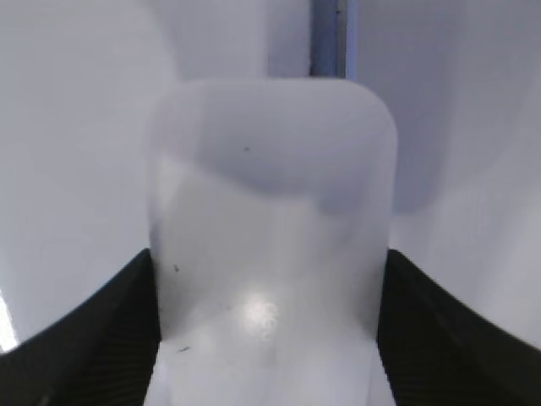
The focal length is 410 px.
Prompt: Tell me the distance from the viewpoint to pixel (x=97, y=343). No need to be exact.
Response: Maybe 7 centimetres.

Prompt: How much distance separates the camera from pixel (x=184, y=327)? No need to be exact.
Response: I'd say 11 centimetres.

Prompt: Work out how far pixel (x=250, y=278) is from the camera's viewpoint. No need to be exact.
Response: About 11 centimetres.

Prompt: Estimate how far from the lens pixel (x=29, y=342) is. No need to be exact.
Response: It's roughly 8 centimetres from the lens.

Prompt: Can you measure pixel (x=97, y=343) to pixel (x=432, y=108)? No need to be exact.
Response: 16 centimetres

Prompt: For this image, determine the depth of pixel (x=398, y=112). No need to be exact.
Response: About 18 centimetres from the camera.

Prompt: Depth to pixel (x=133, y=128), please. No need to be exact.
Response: Looks like 16 centimetres.

